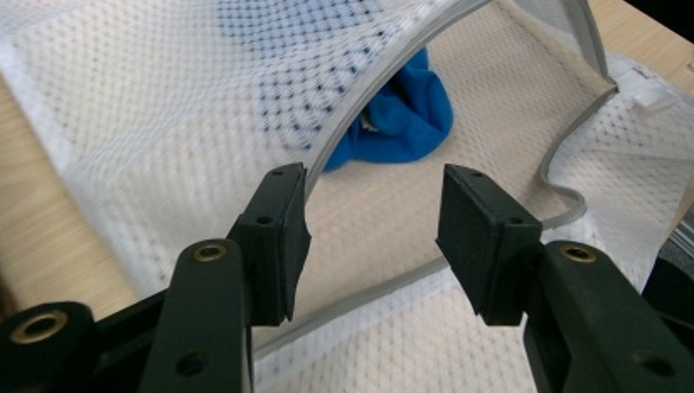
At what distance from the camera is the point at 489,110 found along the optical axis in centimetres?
25.7

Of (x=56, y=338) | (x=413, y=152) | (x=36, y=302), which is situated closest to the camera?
(x=56, y=338)

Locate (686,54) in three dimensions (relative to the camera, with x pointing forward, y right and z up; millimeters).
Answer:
(329, 311, 130)

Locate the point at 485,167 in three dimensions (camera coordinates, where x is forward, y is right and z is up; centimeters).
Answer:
(23.0, 8.8, 1.8)

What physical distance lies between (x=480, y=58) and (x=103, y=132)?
0.871 feet

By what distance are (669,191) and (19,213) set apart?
38.0cm

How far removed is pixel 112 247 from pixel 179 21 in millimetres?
171

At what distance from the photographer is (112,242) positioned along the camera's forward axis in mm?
175

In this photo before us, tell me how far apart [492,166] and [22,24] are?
317 millimetres

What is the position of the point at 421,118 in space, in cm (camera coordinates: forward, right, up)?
(22.9, 4.7, 4.9)

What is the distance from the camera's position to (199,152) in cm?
16.7

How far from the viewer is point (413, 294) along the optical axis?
185 mm

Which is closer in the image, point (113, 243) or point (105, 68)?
point (113, 243)

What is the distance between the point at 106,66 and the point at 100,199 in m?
0.102

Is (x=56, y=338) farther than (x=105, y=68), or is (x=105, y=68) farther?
(x=105, y=68)

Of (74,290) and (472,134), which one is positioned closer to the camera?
(74,290)

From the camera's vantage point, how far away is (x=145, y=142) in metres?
0.186

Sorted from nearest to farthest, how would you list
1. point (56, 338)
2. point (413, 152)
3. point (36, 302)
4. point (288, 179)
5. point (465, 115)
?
1. point (56, 338)
2. point (288, 179)
3. point (36, 302)
4. point (413, 152)
5. point (465, 115)

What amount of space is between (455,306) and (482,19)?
0.821 feet

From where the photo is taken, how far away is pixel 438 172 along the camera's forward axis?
0.738ft

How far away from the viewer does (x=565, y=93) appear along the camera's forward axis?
0.276m

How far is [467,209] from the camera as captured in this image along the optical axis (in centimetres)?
9.1

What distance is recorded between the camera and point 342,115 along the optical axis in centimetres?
12.0
